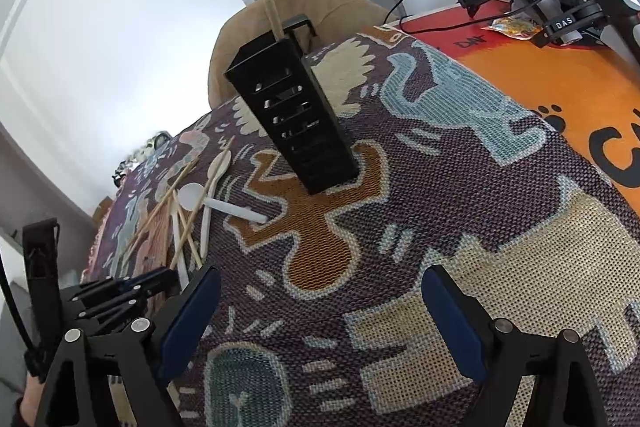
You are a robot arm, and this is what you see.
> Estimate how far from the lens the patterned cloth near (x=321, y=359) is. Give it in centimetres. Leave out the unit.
13.6
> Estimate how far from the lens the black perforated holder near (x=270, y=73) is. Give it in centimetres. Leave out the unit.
15.4
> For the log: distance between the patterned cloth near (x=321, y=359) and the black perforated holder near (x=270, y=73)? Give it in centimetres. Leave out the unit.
17.4
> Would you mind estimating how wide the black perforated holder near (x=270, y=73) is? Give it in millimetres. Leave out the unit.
47
